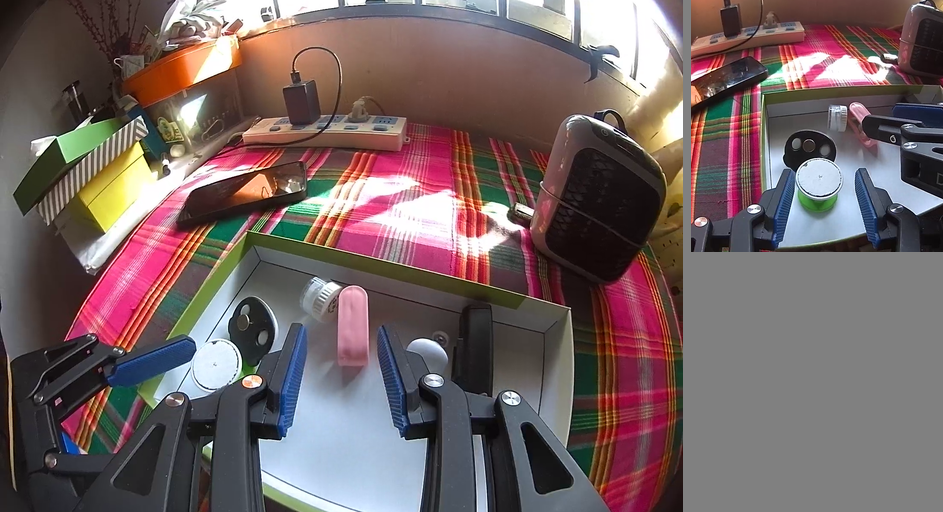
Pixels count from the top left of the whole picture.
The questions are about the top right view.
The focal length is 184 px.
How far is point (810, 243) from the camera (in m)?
0.122
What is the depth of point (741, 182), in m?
0.154
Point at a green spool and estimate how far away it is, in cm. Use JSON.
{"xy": [820, 186], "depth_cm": 12.3}
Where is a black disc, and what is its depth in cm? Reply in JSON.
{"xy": [809, 146], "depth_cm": 15.3}
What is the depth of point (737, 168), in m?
0.162
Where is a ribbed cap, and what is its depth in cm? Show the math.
Position in the image: (837, 118)
Edges: (836, 131), (838, 105)
Apparent span = √((838 − 836)² + (131 − 105)²) = 26 px
True span ≈ 2.6 cm
Distance from the camera = focal length × true span / apparent span = 184 × 2.6 / 26 = 18.4 cm
